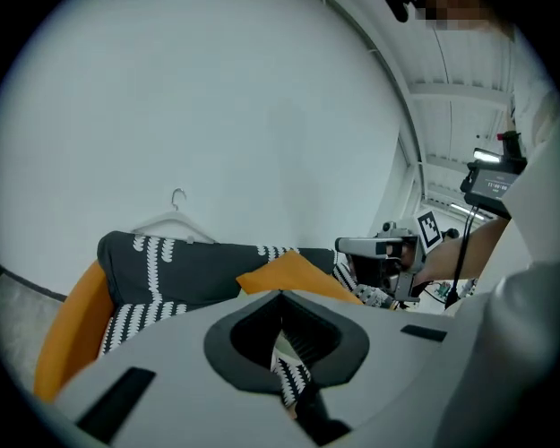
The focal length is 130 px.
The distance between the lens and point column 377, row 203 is 142.0 centimetres.
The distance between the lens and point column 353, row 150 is 89.6 centimetres.
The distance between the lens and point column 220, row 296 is 60.1 centimetres.
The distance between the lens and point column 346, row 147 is 84.8 centimetres.
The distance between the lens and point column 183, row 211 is 49.9 centimetres.
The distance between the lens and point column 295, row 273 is 59.4 centimetres.
